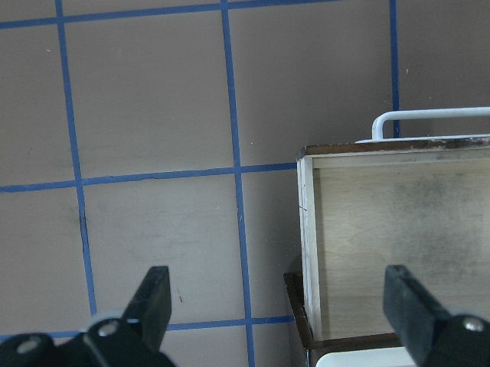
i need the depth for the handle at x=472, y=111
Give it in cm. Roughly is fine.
approx. 38 cm

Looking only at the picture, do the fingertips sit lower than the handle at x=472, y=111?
yes

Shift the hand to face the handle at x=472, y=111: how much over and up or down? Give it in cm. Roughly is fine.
right by 22 cm, up by 7 cm

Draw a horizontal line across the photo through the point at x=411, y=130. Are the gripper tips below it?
yes

